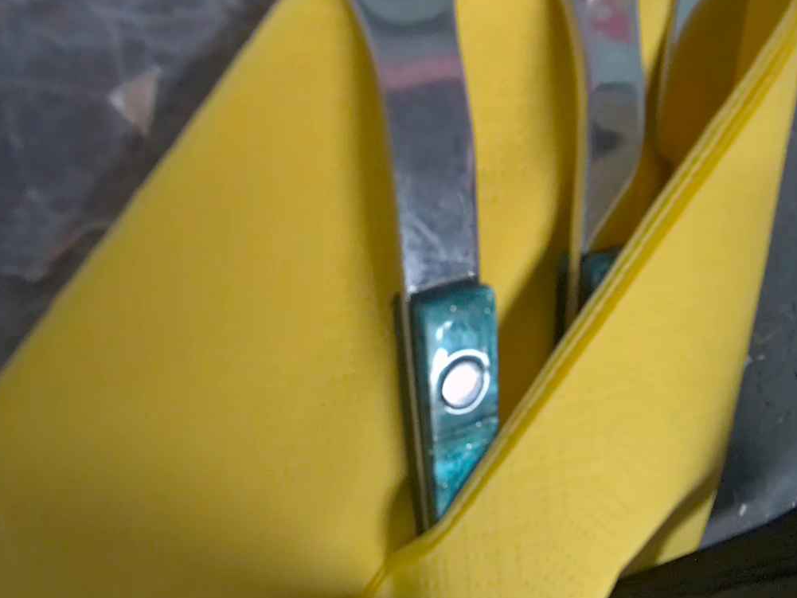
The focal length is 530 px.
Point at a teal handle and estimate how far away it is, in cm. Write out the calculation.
Position in the image: (451, 315)
Edges: (448, 286), (460, 488)
Apparent size = sqrt((460 - 448)**2 + (488 - 286)**2) = 202 px
Real size ~ 2.9 cm
Distance = focal length * real size / apparent size = 530 * 2.9 / 202 = 7.6 cm
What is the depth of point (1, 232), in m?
0.055
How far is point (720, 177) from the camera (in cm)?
8.0
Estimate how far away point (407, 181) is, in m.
0.065
